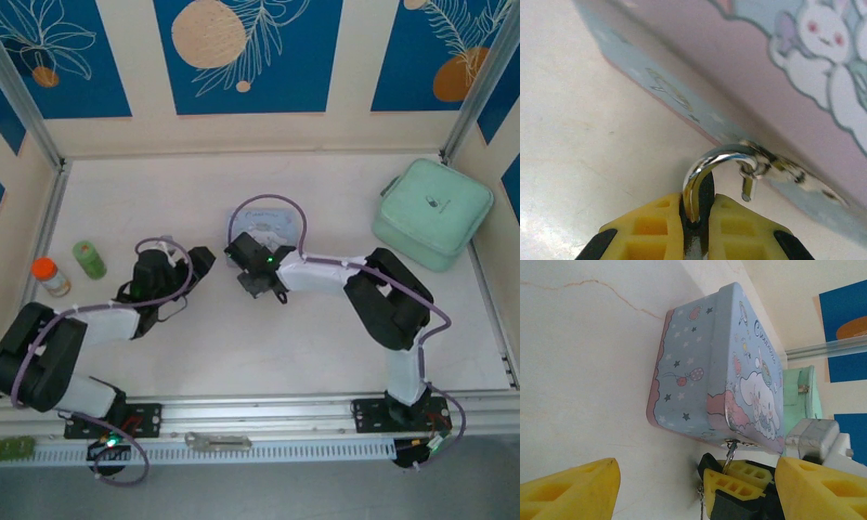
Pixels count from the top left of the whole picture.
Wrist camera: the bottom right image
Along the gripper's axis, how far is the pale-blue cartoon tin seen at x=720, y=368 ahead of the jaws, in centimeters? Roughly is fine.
7 centimeters

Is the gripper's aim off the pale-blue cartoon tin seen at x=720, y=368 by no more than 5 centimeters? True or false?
True

